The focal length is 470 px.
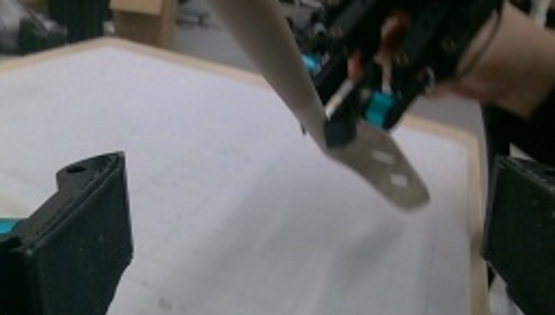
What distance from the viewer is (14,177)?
33.4 cm

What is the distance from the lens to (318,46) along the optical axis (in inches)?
9.43

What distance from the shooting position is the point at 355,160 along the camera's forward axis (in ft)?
0.901

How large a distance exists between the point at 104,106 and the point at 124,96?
0.040 meters

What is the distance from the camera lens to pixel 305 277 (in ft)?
0.968

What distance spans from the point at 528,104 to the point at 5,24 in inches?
99.25

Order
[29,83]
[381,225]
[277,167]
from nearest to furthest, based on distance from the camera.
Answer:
[381,225], [277,167], [29,83]

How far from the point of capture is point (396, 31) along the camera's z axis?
25.5 cm

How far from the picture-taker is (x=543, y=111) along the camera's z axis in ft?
1.036

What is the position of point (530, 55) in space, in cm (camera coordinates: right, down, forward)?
(15.7, -6.4, 29.6)

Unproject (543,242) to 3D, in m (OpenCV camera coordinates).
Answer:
(0.047, 0.015, 0.084)

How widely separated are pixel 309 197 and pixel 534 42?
190 mm

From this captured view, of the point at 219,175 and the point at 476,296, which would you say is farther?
the point at 219,175

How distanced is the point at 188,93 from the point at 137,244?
0.282 m

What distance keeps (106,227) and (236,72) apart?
1.888 ft

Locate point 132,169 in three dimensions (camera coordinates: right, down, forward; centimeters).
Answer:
(-11.7, 0.9, 37.3)

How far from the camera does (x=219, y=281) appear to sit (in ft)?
0.910

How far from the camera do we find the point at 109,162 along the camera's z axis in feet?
0.307

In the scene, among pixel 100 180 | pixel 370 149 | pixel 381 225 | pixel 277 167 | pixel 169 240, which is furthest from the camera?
pixel 277 167

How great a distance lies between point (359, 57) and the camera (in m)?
0.251

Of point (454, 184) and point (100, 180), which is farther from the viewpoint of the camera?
point (454, 184)

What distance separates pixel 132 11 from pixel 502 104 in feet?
8.636
